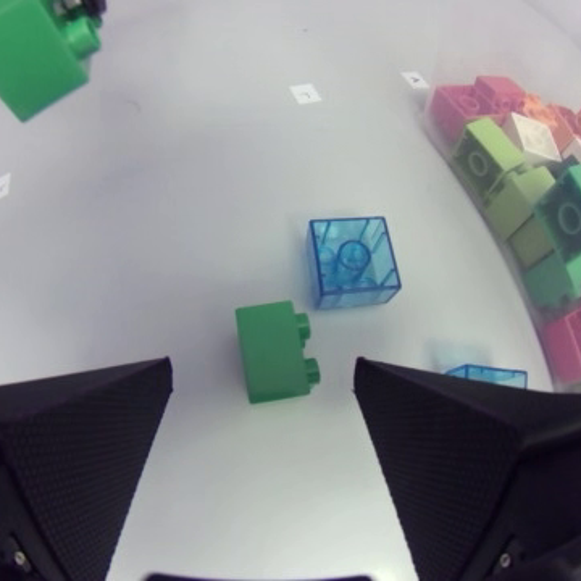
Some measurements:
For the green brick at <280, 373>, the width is 1.9 cm.
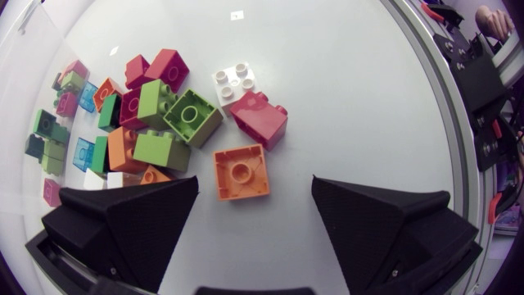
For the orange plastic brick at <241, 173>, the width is 3.2 cm.
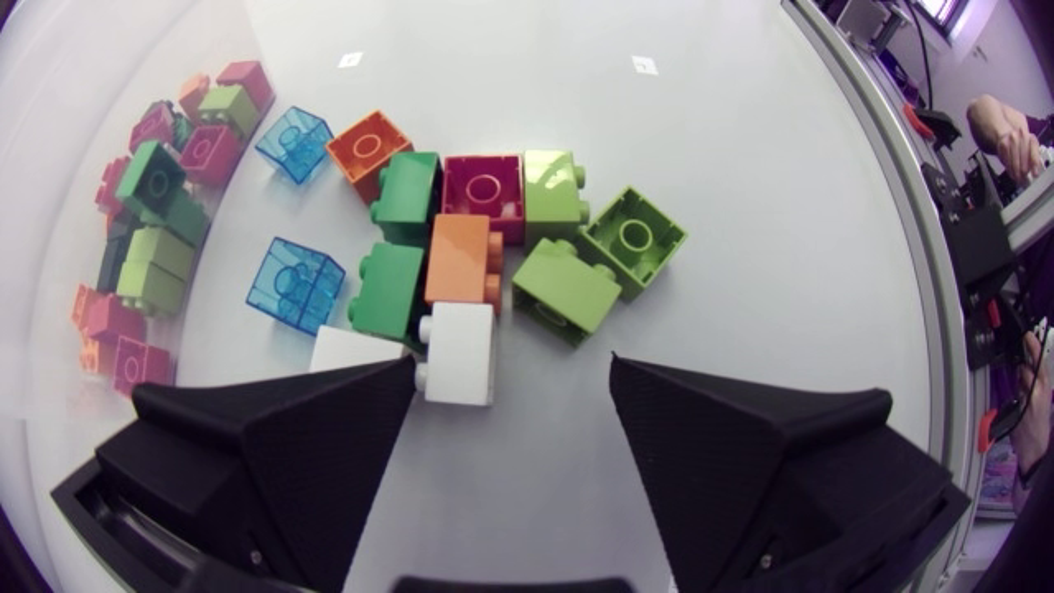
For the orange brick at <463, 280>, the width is 2.5 cm.
